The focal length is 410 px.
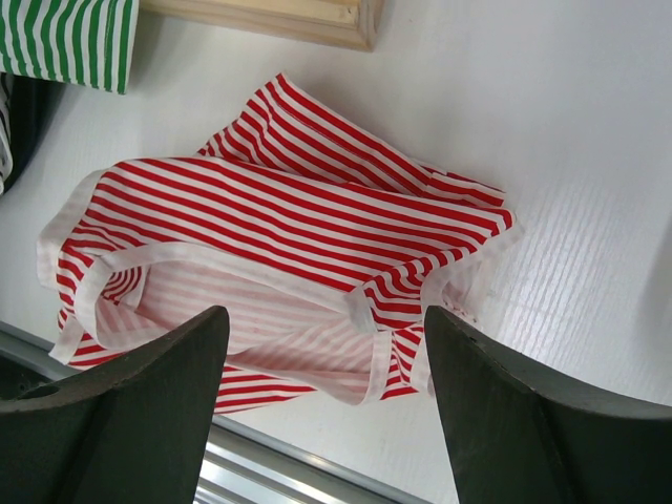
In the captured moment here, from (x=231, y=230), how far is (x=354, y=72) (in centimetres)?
13.8

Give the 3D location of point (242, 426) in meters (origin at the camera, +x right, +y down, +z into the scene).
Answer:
(-0.082, 0.149, 0.357)

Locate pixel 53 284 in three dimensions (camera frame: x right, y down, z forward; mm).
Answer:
(-161, 16, 231)

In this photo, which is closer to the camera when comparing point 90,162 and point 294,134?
point 294,134

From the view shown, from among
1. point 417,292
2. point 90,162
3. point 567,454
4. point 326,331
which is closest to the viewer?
point 567,454

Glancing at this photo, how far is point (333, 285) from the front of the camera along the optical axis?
0.259 meters

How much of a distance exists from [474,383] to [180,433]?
0.073m

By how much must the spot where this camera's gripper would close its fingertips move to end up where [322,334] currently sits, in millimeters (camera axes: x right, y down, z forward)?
(-6, 38, 153)

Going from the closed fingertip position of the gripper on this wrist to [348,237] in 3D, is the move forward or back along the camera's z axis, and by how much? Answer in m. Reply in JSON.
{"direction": "forward", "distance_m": 0.096}

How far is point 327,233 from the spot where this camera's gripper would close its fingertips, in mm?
104

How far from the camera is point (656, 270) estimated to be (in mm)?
252

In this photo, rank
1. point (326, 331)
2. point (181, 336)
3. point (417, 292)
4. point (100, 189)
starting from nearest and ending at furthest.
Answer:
point (181, 336), point (417, 292), point (100, 189), point (326, 331)

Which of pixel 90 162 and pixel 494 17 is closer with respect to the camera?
pixel 494 17

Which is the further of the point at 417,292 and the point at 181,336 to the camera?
the point at 417,292

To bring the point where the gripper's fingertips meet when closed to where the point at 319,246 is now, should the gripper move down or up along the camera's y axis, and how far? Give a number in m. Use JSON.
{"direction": "up", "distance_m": 0.026}

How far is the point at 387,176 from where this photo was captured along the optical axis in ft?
0.911

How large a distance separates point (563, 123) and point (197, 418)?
0.261 metres

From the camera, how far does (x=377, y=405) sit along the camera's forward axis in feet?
1.043

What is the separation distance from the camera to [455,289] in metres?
0.272

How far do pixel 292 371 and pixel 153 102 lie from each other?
0.797 ft

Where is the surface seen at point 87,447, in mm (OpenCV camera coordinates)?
(-38, 30, 63)

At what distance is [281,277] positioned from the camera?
0.266 m

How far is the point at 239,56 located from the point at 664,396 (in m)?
0.373

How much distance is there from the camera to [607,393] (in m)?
0.079

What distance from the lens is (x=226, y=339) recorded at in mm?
146

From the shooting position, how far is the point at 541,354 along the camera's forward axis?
0.912 feet

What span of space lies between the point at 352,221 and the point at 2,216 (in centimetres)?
37.2
